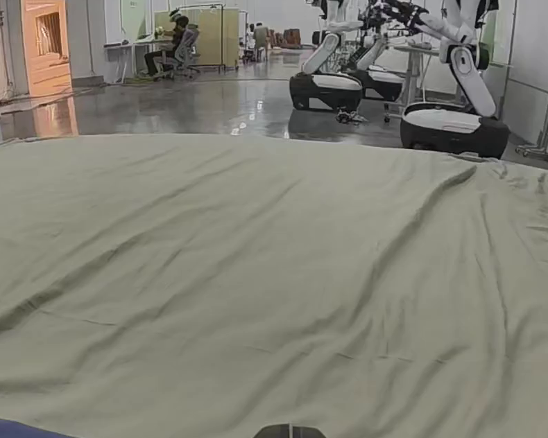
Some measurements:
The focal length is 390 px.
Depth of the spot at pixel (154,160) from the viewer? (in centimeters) The spot at pixel (154,160) sits about 88.8 centimeters away.
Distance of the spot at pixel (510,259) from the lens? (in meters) About 0.500 meters.
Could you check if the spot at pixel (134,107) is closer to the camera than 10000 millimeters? yes
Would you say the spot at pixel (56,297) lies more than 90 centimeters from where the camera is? no
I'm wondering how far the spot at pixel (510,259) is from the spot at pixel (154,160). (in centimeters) Looks like 75.3 centimeters.
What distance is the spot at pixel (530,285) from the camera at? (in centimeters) I'd estimate 44.3 centimeters.
